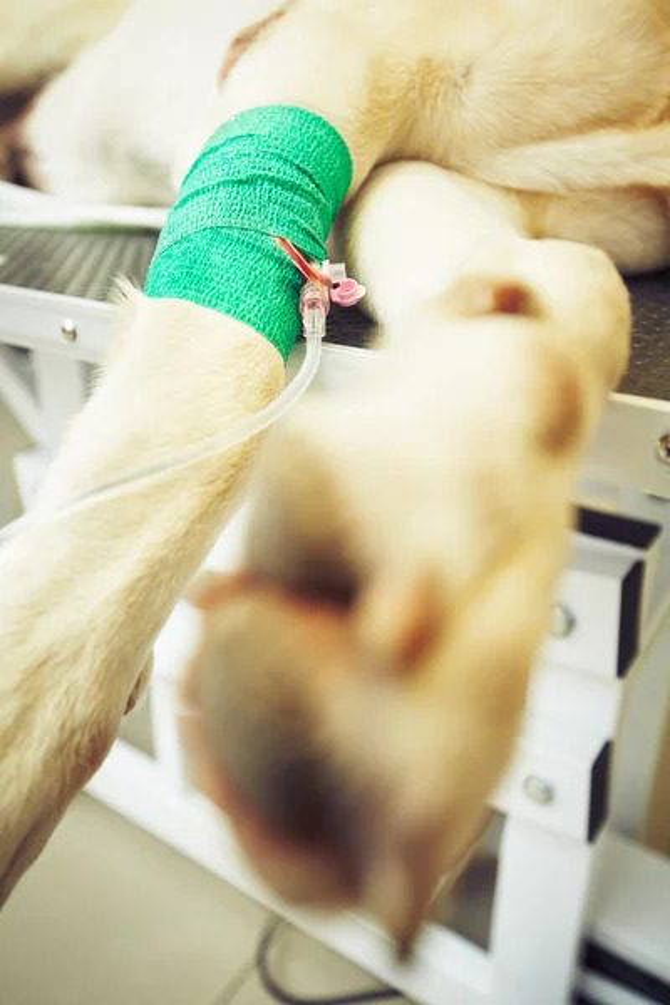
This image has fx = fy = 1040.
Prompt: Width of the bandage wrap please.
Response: 8.0cm

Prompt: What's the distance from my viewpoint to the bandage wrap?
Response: 37.6cm

